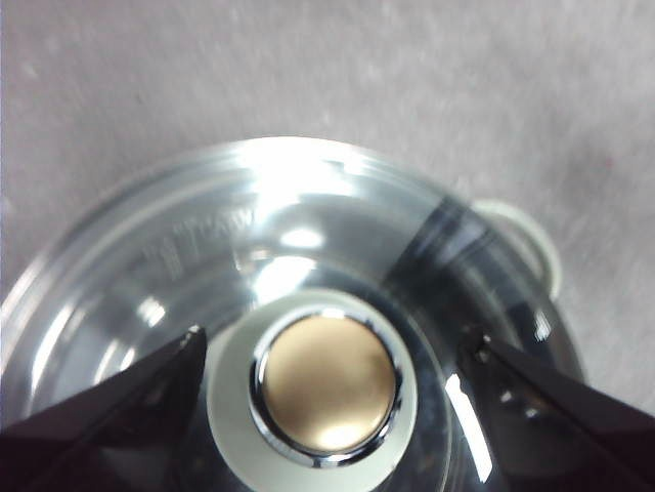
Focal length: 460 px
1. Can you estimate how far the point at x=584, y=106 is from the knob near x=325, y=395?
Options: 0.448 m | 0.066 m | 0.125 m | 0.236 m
0.448 m
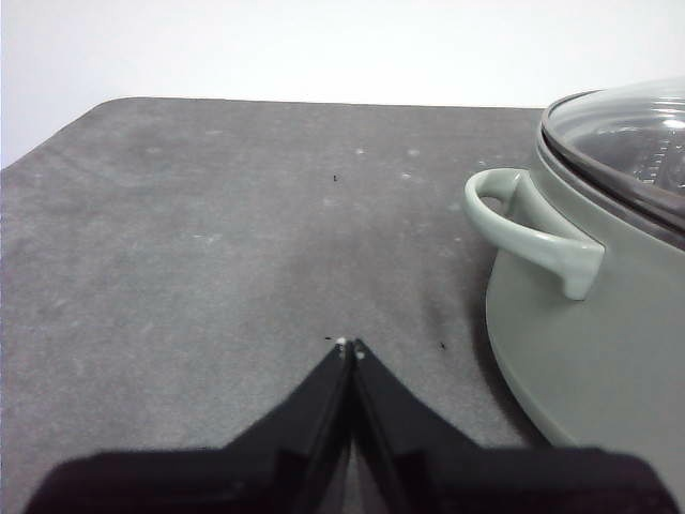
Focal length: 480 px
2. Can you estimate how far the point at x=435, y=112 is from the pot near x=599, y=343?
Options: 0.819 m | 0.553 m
0.553 m
